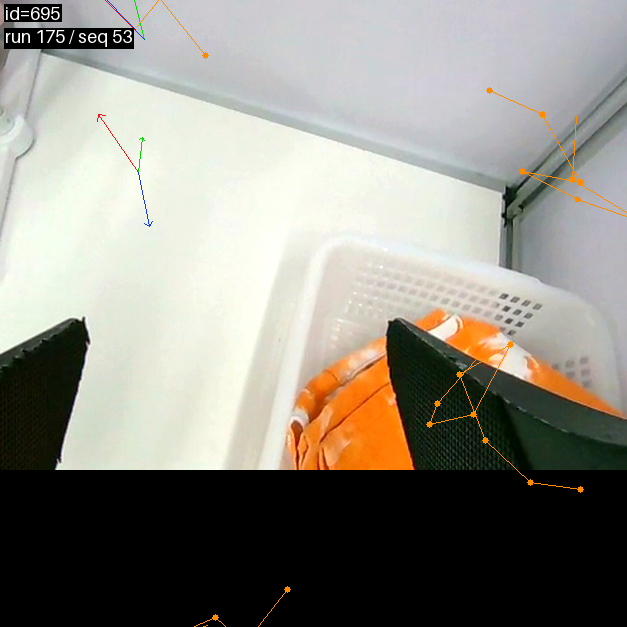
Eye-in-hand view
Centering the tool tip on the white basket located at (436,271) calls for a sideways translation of 6.8 inches to the right.
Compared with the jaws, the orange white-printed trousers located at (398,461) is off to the right.
